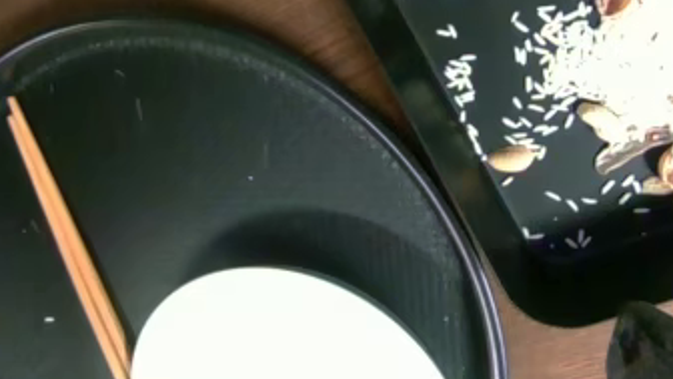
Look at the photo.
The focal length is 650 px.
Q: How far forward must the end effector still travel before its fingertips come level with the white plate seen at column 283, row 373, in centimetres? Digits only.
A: 18.2
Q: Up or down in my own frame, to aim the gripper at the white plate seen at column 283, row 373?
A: down
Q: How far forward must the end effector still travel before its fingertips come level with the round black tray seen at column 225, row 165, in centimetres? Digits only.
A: 22.1
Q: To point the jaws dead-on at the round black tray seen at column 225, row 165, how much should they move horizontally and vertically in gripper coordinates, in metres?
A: left 0.039, then down 0.103
